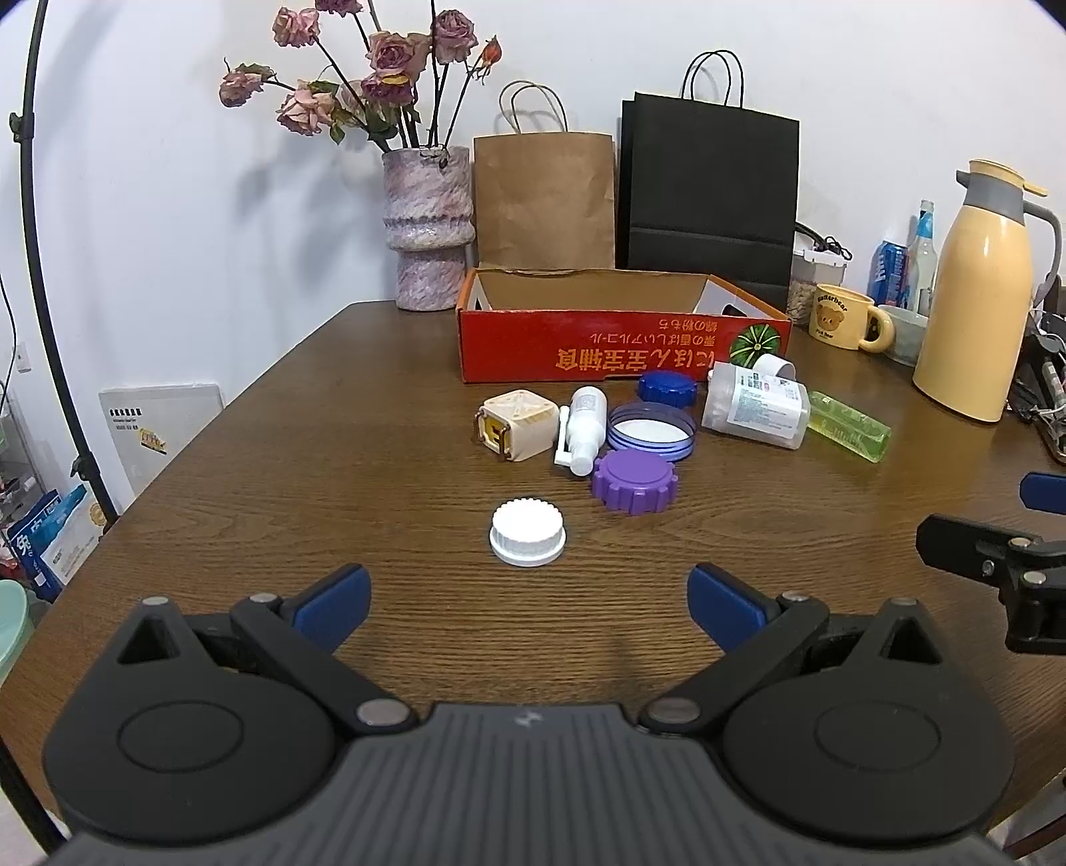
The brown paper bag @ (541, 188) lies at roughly 66 centimeters from the camera.
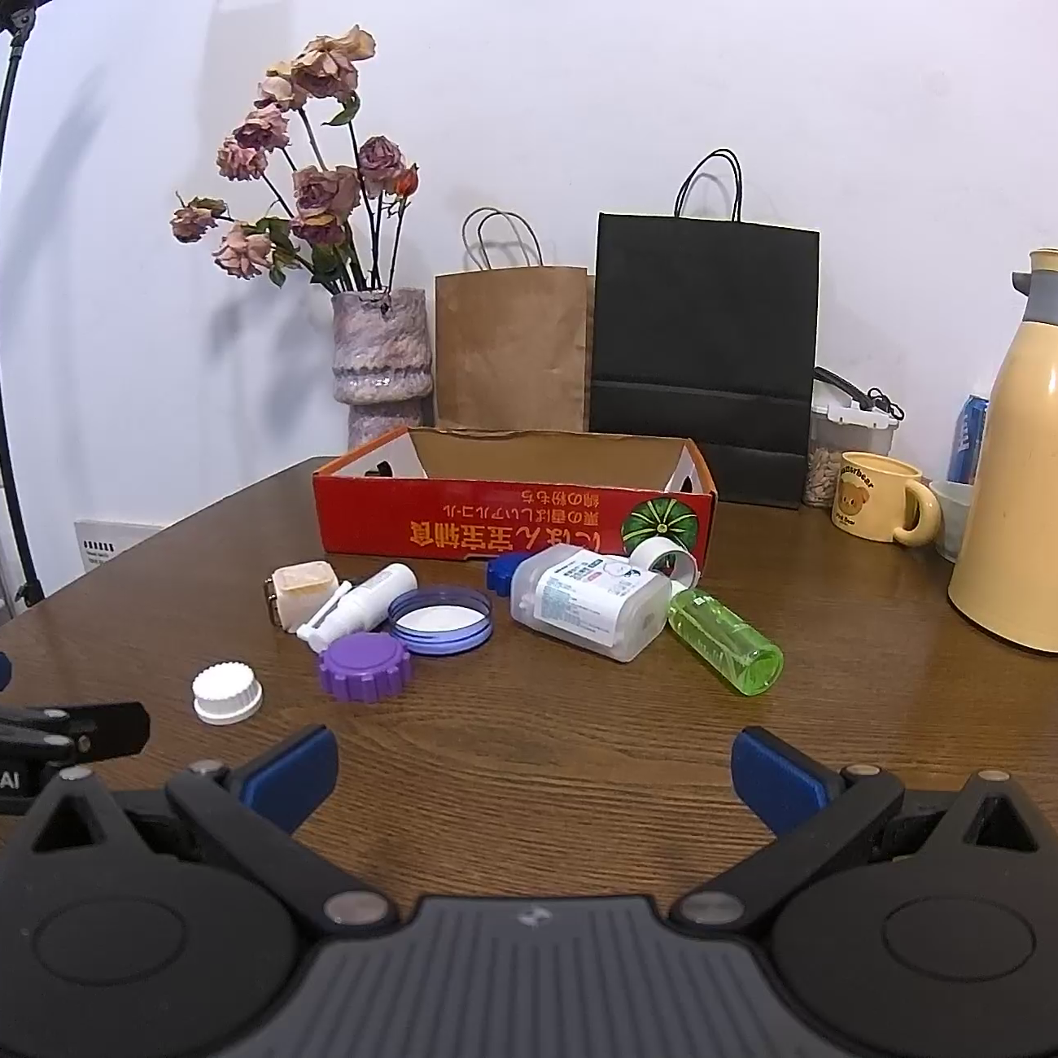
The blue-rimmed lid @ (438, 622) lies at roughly 40 centimeters from the camera.
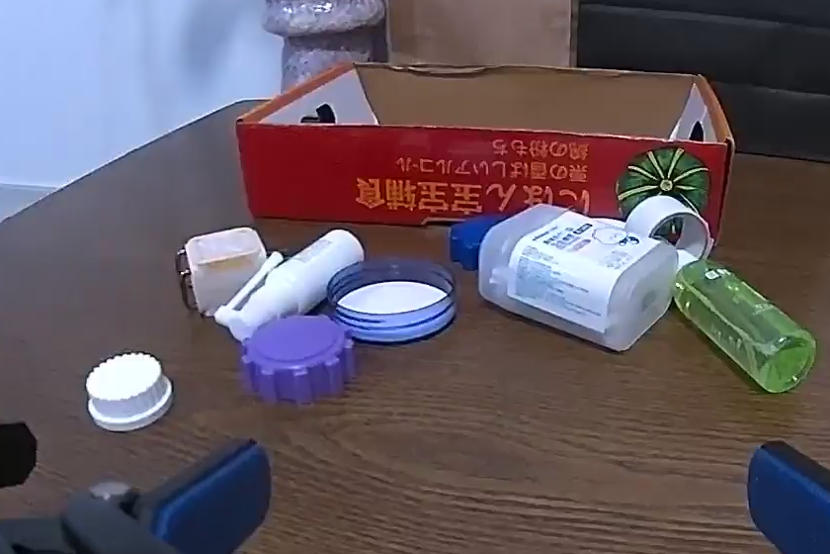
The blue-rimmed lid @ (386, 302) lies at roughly 39 centimeters from the camera.
